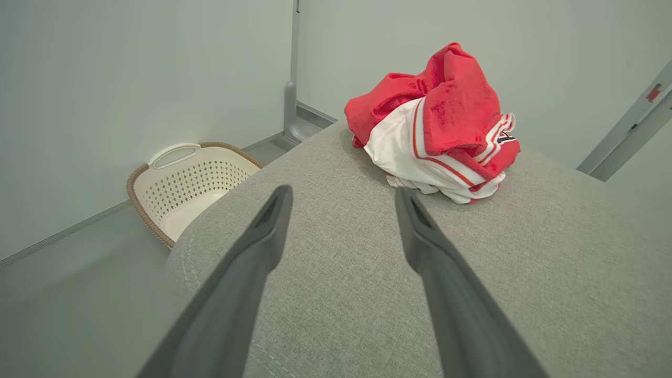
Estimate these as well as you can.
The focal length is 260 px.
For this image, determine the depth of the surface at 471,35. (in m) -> 0.644 meters
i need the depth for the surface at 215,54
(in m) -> 0.546 meters
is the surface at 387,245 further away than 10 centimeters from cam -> Yes
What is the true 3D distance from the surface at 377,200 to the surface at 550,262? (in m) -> 0.175 meters
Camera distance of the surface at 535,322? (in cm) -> 19.9 centimeters
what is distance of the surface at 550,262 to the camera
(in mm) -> 240 millimeters
